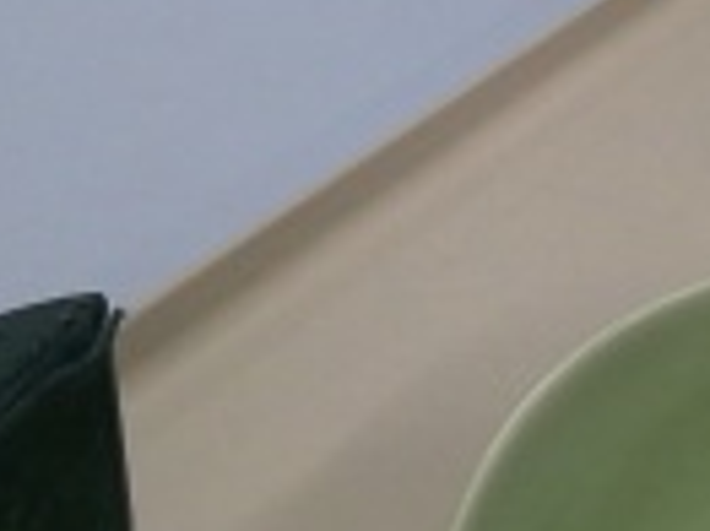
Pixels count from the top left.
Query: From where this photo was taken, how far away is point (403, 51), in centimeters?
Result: Approximately 29.0 centimeters.
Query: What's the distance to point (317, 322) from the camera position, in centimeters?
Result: Approximately 22.9 centimeters.
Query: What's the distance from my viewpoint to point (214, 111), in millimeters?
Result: Approximately 276 millimeters.
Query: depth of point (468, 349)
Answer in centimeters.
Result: Approximately 22.4 centimeters.
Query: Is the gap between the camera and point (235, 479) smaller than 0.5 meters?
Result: Yes.
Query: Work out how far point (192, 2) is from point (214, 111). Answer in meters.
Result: Approximately 0.042 meters.
